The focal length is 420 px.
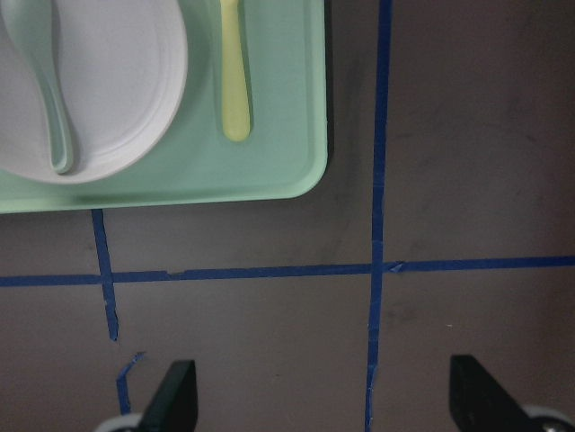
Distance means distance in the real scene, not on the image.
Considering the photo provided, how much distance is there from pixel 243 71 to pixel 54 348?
1.006 feet

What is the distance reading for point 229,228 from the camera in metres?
0.364

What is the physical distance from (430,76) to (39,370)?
0.441 meters

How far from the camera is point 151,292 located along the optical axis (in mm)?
378

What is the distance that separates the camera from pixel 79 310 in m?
0.380

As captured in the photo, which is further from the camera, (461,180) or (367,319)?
(367,319)

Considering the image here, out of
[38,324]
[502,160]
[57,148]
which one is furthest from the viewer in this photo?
[38,324]

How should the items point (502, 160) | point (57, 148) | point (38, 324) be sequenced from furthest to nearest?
point (38, 324) > point (502, 160) > point (57, 148)

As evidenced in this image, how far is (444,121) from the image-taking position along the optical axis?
13.64 inches

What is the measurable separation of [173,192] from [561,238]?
0.348 metres

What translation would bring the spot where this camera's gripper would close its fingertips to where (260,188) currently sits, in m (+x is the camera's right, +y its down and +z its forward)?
(-0.036, -0.082, 0.191)

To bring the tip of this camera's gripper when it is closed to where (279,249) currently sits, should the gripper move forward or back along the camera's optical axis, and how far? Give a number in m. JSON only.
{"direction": "forward", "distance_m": 0.211}

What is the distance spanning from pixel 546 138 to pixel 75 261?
422 millimetres

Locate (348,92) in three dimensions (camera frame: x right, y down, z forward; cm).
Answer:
(4.8, -10.1, 33.7)

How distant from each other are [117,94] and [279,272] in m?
0.200

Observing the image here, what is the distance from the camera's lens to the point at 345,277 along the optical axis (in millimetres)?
381

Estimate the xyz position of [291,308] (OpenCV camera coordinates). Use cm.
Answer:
(0.3, 8.4, 38.7)

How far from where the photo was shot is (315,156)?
343mm

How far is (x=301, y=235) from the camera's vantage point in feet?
1.209

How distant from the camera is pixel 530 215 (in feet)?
1.217

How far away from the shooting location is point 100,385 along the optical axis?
15.82 inches

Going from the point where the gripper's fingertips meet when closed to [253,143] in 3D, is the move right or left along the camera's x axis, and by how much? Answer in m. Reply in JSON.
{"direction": "left", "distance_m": 0.041}

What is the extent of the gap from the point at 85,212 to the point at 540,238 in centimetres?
40.3

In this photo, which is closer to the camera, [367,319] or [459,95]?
[459,95]

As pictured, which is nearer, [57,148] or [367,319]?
[57,148]

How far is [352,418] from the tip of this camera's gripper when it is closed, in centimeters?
30.4

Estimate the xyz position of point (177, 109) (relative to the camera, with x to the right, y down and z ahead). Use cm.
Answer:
(-8.6, -8.3, 32.2)
